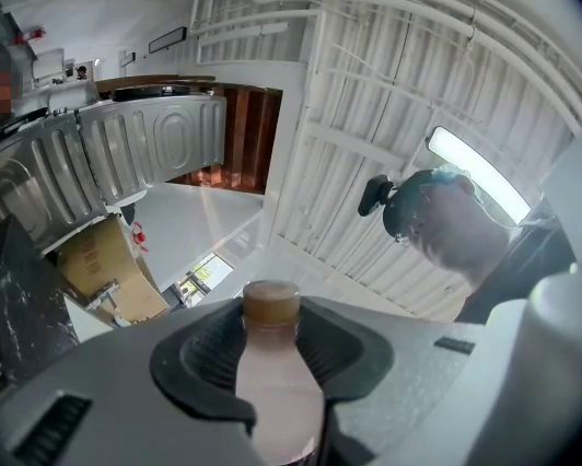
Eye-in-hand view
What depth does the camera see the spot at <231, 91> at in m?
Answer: 1.22 m
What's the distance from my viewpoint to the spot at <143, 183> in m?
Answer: 0.65 m
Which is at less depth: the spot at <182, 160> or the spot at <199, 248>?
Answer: the spot at <182, 160>
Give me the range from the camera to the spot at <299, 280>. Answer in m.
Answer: 3.00 m
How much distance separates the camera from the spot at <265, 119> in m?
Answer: 1.46 m
